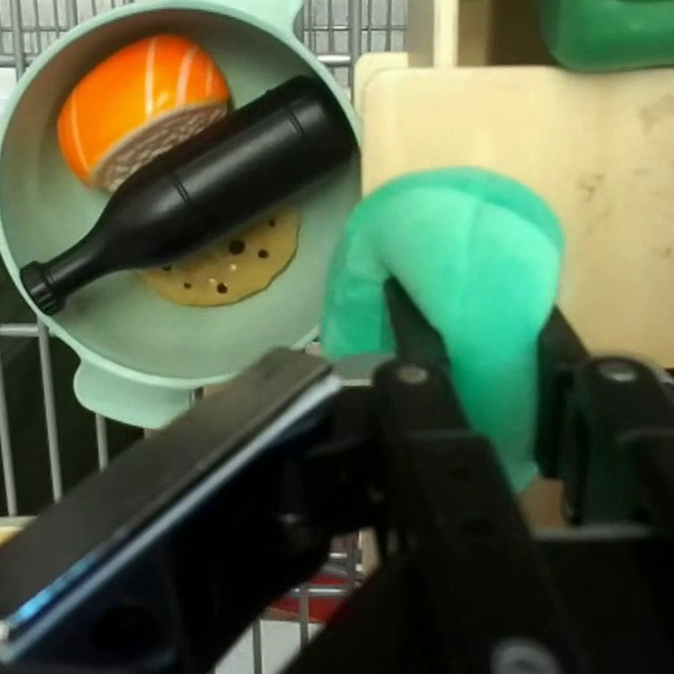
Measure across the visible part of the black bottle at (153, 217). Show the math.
Real size ≈ 10.9 cm
Opposite edges: (25, 289), (344, 111)
Apparent size = √((344 - 25)² + (289 - 111)²) = 365 px
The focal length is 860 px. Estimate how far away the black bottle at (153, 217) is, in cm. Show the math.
Distance from the camera = focal length · real size / apparent size = 860 · 10.9 / 365 = 25.7 cm
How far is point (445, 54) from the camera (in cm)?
20.0
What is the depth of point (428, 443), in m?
0.10
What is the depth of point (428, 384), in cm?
12.4
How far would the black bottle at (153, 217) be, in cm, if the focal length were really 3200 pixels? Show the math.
Distance from the camera = focal length · real size / apparent size = 3200 · 10.9 / 365 = 95.6 cm
